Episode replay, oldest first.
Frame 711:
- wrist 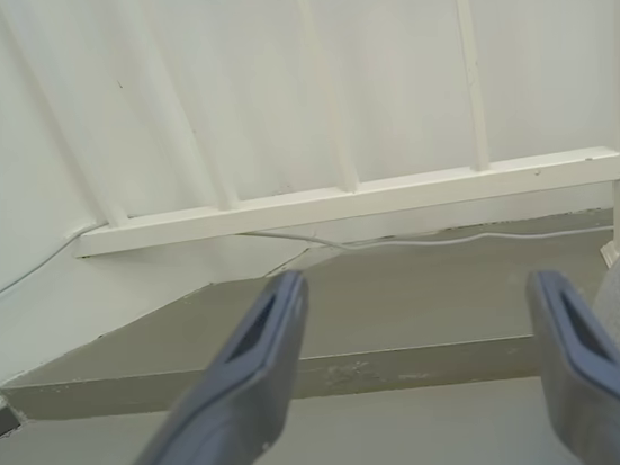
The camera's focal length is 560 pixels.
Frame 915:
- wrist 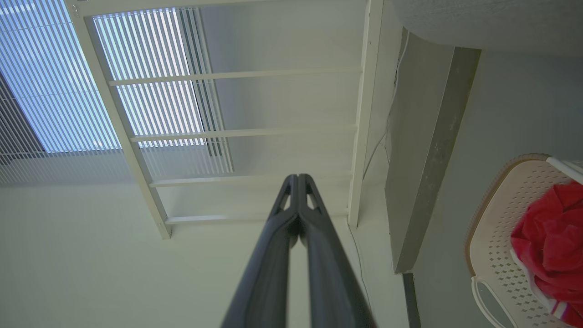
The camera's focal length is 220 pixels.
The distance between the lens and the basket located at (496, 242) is 16.4 inches.
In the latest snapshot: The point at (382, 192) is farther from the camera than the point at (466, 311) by 16.4 inches.
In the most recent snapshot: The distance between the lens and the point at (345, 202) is 39.4 inches.
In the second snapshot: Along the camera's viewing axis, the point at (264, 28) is 32.3 inches out.
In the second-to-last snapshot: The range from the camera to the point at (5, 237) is 35.0 inches.
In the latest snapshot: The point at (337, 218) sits 39.3 inches from the camera.
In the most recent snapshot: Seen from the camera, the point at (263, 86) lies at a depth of 36.7 inches.
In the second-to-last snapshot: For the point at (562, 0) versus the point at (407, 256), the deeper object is the point at (407, 256).
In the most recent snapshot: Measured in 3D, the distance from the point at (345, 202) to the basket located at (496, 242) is 23.8 inches.
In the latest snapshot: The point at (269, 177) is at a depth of 34.3 inches.
